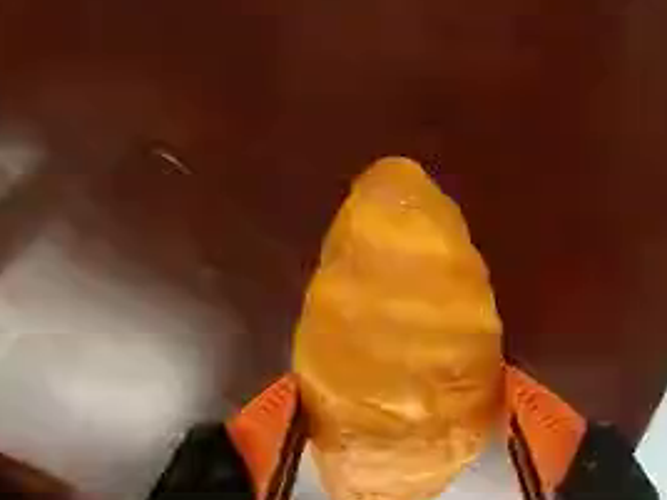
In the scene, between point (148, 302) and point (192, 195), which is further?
point (148, 302)

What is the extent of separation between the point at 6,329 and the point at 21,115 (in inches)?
3.98

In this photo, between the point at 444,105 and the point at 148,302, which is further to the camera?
the point at 148,302

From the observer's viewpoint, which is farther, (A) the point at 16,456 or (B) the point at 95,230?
(A) the point at 16,456

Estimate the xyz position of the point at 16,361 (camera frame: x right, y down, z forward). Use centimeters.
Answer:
(-13.8, 5.0, 27.8)

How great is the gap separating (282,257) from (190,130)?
0.051 meters

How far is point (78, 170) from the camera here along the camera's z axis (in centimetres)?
22.0

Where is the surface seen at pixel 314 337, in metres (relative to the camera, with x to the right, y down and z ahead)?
(-0.005, 0.025, 0.174)

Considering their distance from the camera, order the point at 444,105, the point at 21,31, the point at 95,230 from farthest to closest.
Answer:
the point at 95,230 → the point at 21,31 → the point at 444,105

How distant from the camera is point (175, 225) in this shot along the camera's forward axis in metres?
0.218

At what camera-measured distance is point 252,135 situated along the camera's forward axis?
19.4 centimetres

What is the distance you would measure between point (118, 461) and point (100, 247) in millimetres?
117

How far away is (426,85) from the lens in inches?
6.67

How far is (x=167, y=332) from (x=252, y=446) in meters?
0.097

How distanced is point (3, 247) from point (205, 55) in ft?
0.400

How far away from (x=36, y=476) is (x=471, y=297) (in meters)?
0.261

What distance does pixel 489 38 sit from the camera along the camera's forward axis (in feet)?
0.521

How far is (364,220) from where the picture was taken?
0.163 metres

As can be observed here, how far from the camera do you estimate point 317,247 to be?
20.5cm

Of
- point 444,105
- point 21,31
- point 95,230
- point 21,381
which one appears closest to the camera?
point 444,105

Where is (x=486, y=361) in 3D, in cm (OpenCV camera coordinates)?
(4.5, 3.3, 16.9)

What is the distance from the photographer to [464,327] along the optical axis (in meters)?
0.164

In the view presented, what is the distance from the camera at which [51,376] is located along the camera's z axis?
276 millimetres
